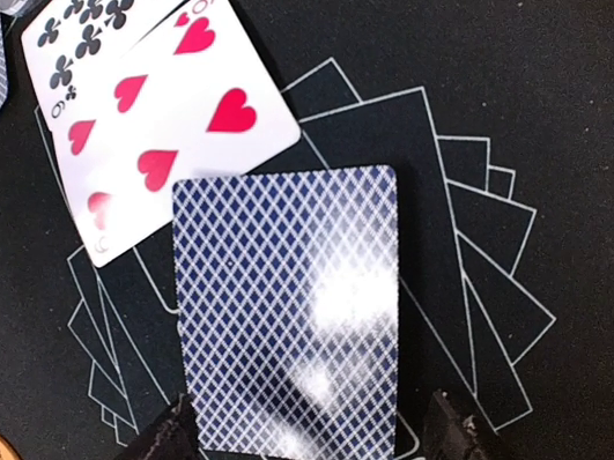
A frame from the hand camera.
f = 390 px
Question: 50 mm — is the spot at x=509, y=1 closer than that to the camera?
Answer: no

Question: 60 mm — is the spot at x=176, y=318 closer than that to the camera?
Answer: no

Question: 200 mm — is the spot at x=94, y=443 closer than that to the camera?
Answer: yes

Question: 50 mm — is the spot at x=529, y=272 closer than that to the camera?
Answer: no

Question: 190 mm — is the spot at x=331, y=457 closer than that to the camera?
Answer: yes

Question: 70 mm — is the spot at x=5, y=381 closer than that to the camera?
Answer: no

